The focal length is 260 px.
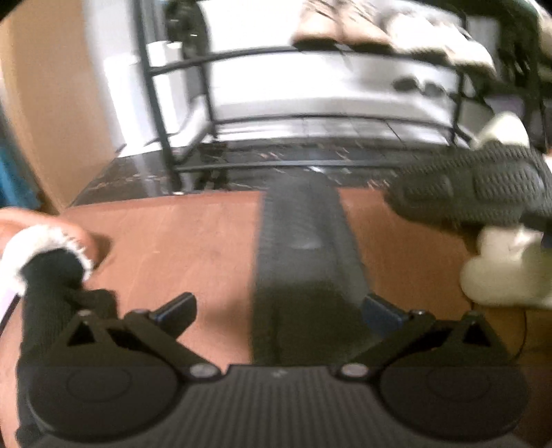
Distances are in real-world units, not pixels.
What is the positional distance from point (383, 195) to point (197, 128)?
697 millimetres

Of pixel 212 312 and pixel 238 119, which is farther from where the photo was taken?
pixel 238 119

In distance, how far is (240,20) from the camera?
1.220 m

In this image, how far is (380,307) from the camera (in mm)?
112

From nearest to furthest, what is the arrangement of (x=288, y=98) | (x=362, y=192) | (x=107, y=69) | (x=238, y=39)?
1. (x=362, y=192)
2. (x=107, y=69)
3. (x=288, y=98)
4. (x=238, y=39)

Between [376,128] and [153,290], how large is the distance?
29.41 inches

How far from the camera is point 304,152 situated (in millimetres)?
593

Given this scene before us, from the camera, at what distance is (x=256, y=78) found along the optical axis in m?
1.500

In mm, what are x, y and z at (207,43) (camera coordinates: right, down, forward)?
(-448, -1216, 1262)

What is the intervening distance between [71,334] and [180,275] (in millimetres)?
283

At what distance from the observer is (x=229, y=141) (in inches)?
26.73

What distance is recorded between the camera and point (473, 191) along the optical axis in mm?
281

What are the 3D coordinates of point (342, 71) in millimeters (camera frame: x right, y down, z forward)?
(433, -1086, 1431)

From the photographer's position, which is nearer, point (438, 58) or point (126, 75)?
point (438, 58)

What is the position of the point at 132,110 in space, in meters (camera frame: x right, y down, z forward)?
(-0.465, -0.397, 0.659)

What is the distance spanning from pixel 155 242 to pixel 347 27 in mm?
470

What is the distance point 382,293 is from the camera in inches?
11.53

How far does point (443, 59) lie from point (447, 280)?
1.150 ft

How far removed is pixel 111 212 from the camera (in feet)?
1.549

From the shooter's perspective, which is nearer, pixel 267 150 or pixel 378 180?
pixel 378 180

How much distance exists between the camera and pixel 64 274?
0.291 meters

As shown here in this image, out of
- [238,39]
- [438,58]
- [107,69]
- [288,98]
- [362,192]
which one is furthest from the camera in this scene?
[238,39]

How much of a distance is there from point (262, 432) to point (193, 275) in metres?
0.318
